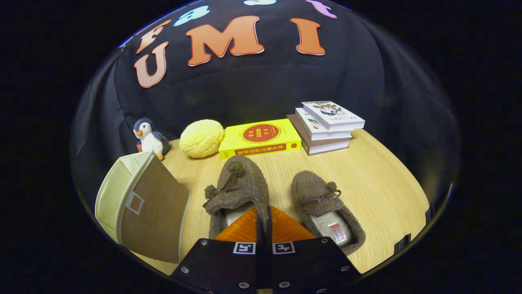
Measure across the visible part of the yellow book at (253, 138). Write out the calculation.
Actual size: about 25.7 cm
Edge pixels: (221, 142), (297, 133)
Size in the image = sqrt((297 - 221)^2 + (142 - 133)^2) = 77 px
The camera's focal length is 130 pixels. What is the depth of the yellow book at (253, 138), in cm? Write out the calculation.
Depth = focal length * actual size / size in the image = 130 * 25.7 / 77 = 43.4 cm
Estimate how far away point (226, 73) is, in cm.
48.9
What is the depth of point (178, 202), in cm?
23.2
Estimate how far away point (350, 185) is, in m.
0.270
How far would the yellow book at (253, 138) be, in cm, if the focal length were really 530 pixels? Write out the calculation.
Depth = focal length * actual size / size in the image = 530 * 25.7 / 77 = 176.9 cm
